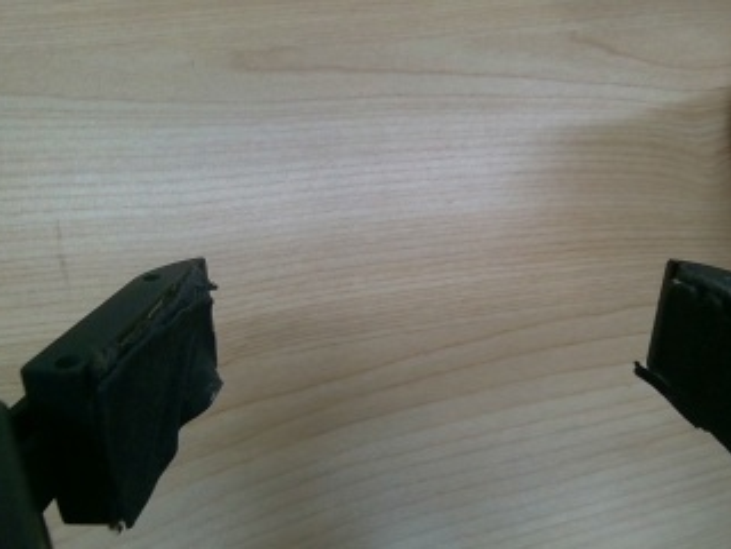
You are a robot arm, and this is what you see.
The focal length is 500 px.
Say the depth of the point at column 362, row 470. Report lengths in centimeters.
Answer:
Approximately 15.8 cm.
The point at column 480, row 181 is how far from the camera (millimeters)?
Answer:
Approximately 166 mm.
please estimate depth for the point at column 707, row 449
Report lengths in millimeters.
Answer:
Roughly 177 mm.
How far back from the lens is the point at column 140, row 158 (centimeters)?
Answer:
The point at column 140, row 158 sits about 15.1 cm away.
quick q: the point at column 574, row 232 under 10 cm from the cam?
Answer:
no
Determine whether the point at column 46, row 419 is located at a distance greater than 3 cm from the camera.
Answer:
yes
